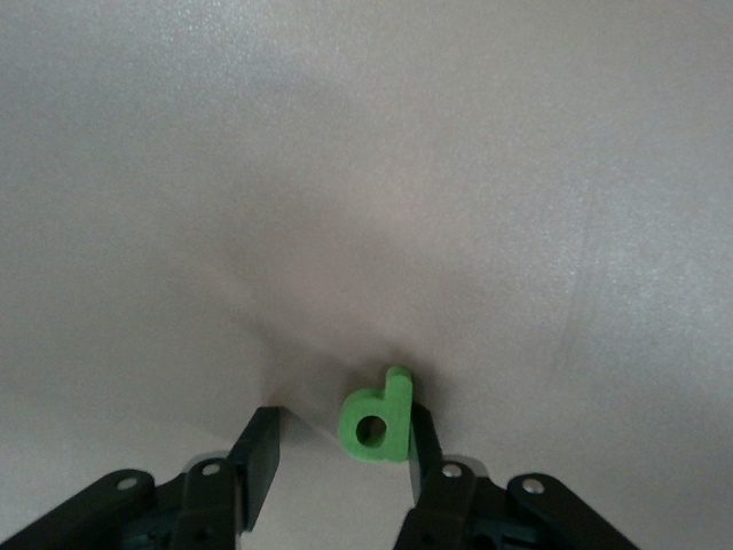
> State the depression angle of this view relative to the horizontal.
78 degrees
